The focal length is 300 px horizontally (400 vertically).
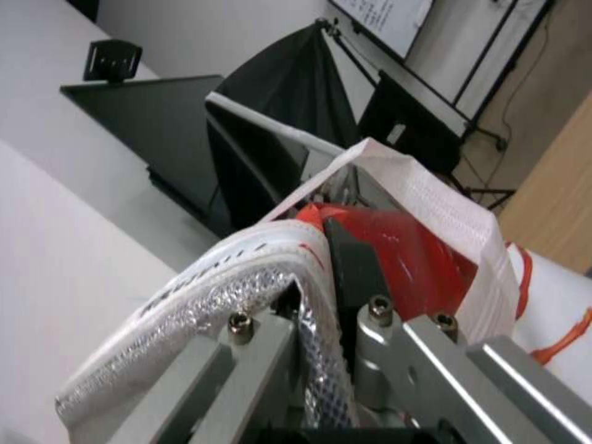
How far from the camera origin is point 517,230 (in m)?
0.584

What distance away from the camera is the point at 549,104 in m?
1.750

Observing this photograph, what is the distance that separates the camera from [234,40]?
97.84 inches

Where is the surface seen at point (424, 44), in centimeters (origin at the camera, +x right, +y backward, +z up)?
(99.5, -229.5, 104.7)

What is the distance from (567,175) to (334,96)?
2.575 ft

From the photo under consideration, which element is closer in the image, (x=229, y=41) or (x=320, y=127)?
(x=320, y=127)

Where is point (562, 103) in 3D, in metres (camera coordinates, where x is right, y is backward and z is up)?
(1.500, -1.661, 0.514)

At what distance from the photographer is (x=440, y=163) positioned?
2455 millimetres

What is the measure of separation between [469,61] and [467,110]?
27.4 cm

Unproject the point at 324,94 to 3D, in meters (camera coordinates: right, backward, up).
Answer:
(0.107, -1.146, 0.375)

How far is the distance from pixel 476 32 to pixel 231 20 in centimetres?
191.8

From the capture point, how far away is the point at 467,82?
2.296 meters

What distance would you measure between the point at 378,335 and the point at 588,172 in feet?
2.031

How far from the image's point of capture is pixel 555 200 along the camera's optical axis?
0.528 meters

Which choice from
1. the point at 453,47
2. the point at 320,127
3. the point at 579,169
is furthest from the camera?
the point at 453,47

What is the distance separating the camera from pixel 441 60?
2.314 m

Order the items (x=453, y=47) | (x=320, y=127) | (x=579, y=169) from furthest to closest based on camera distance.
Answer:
(x=453, y=47) > (x=320, y=127) > (x=579, y=169)

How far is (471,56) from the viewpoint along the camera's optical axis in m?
2.281

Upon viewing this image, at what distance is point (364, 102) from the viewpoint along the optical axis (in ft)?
7.888

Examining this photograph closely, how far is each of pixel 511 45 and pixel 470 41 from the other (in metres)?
0.292

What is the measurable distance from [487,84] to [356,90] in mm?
1019
